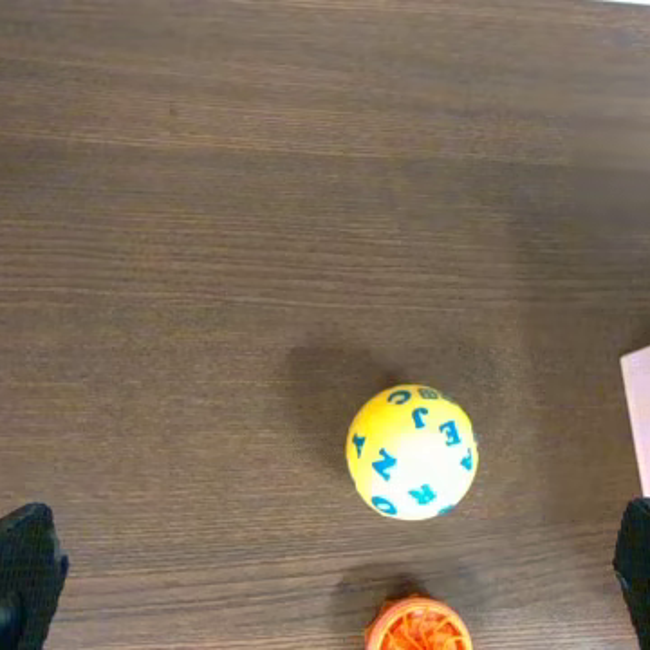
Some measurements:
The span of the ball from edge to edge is 6.3 cm.
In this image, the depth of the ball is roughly 27.1 cm.
